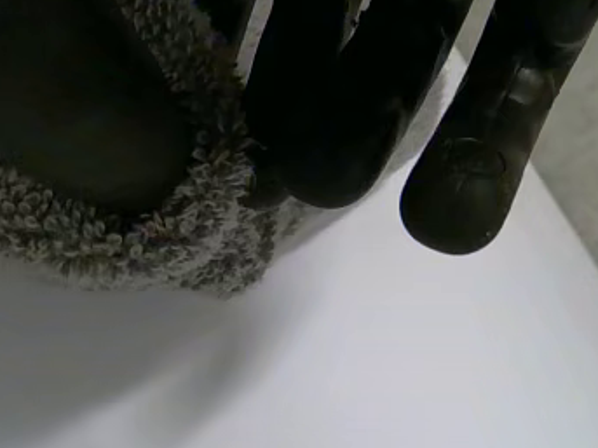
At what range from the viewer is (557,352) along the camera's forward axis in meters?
0.375

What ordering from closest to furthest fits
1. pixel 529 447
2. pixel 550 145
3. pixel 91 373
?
pixel 91 373
pixel 529 447
pixel 550 145

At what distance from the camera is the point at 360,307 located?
237 millimetres

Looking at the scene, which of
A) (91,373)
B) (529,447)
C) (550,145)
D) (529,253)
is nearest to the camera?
(91,373)

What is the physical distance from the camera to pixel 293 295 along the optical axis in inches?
8.22

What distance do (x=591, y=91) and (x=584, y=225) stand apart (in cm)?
11.1

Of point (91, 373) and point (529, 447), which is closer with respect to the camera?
point (91, 373)

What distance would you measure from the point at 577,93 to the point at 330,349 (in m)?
0.459

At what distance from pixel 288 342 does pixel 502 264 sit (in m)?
0.223

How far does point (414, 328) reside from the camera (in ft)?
0.849

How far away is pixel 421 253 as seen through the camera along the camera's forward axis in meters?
0.304

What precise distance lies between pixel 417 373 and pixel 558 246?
1.051ft

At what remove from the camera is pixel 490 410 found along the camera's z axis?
27.2 centimetres

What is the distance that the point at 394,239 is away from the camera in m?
0.290

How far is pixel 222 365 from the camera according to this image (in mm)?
168

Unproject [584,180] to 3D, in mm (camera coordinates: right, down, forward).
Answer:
(237, -36, 597)

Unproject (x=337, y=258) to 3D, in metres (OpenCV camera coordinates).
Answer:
(0.013, 0.012, 0.242)

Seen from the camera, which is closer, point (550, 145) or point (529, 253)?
point (529, 253)

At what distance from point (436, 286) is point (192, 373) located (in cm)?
16.1

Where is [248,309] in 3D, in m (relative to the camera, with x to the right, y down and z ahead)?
(-0.014, 0.023, 0.188)

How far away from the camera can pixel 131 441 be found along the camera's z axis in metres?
0.135
